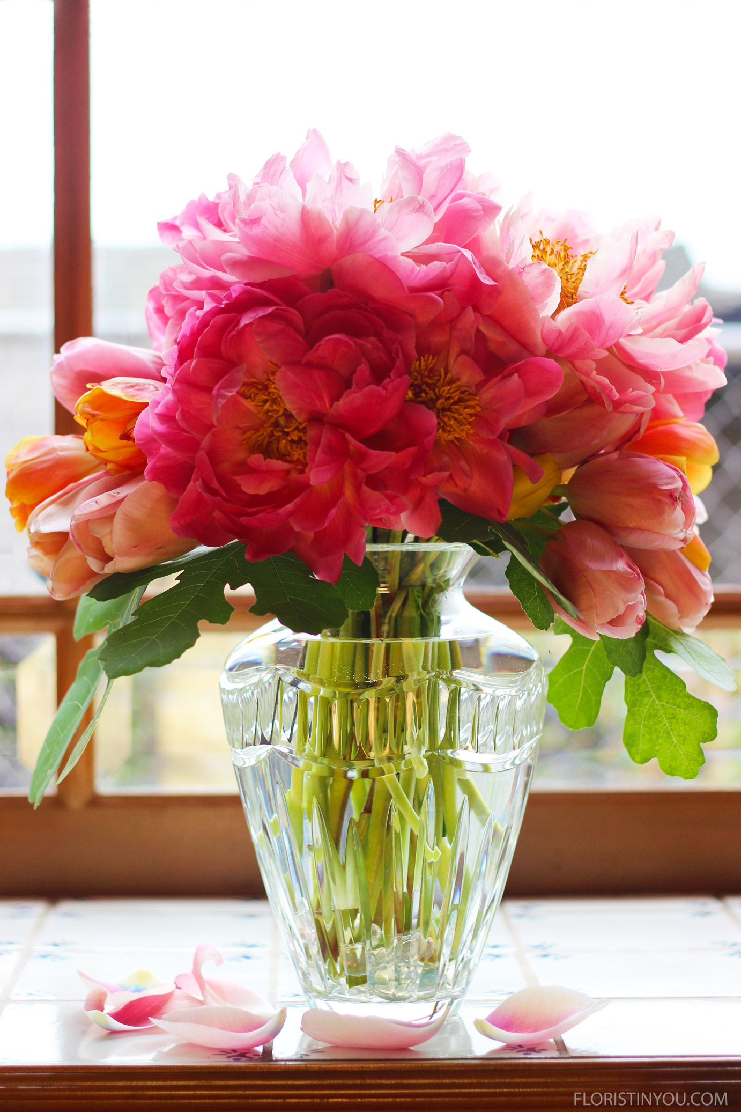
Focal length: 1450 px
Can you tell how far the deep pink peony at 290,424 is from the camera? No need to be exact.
Approximately 67 centimetres.
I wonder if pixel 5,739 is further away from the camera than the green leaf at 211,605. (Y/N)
Y.
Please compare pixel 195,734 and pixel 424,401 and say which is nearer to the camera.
Pixel 424,401.
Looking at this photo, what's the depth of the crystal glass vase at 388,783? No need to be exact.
Approximately 75 centimetres.
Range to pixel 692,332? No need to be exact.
Approximately 73 centimetres.
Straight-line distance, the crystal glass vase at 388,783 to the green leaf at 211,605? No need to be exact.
Approximately 13 centimetres.
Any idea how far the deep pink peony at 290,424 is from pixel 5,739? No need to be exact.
Approximately 53 centimetres.
